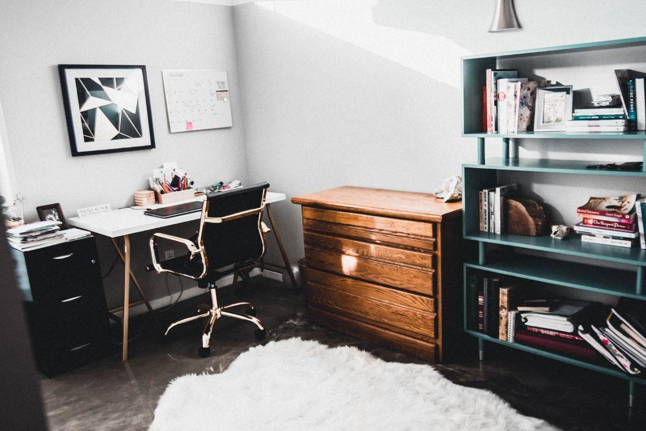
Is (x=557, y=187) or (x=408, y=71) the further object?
(x=408, y=71)

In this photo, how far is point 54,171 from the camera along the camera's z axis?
375cm

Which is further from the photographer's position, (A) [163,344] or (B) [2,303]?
(A) [163,344]

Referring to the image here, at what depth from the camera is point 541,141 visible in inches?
117

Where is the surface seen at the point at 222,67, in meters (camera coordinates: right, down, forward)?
(-0.79, -1.19, 4.59)

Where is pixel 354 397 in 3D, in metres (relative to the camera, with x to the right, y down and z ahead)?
(0.16, 0.90, 2.73)

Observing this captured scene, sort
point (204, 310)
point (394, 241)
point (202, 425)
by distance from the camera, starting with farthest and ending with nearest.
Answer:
point (204, 310) > point (394, 241) > point (202, 425)

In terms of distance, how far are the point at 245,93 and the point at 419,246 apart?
7.69ft

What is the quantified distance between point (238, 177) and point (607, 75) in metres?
3.01

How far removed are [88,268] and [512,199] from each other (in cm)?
246

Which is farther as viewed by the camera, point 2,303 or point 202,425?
point 202,425

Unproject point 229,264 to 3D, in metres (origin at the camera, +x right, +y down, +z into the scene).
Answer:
(-0.57, 0.31, 3.51)

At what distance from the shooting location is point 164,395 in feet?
9.61

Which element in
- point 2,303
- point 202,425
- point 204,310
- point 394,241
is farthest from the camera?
point 204,310

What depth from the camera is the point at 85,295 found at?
3355mm

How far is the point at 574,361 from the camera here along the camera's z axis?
2674 millimetres

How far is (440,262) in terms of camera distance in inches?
117

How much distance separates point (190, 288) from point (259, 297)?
56 cm

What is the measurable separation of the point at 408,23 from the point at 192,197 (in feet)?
6.48

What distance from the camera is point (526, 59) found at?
2.93 metres

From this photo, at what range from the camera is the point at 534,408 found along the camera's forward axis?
2557 millimetres

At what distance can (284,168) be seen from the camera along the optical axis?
4.54 m

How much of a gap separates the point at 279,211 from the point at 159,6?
1749 mm
